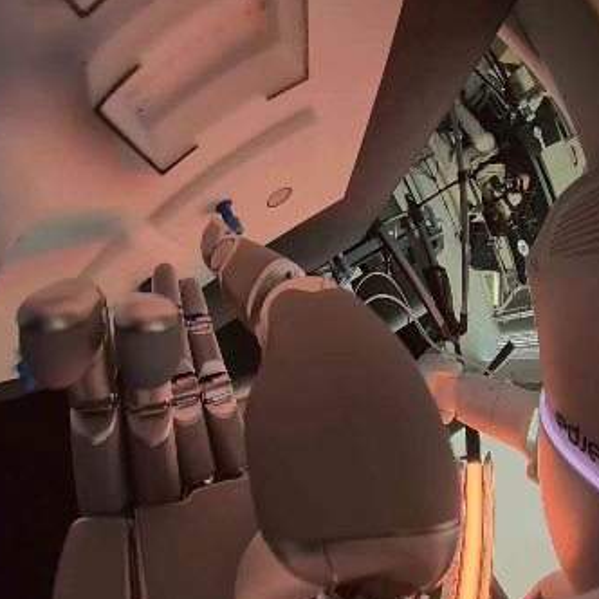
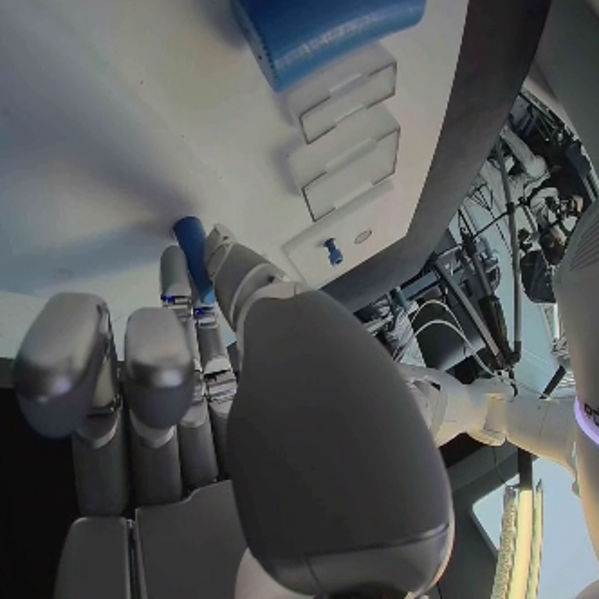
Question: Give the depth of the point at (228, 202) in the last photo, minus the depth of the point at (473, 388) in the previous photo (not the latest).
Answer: -28.5 centimetres.

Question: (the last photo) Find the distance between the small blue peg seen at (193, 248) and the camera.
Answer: 11.6 centimetres.

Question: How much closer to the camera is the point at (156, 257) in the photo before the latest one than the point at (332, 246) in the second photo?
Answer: 7.7 centimetres.

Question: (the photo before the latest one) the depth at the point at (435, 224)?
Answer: 145.7 centimetres.

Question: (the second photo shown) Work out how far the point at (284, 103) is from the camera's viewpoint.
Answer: 10.9 centimetres.

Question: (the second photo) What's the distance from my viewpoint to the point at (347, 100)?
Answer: 11.0 centimetres.

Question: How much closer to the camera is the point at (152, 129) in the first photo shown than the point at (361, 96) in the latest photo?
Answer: 4.5 centimetres.

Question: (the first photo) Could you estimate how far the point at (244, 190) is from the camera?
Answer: 15.6 centimetres.

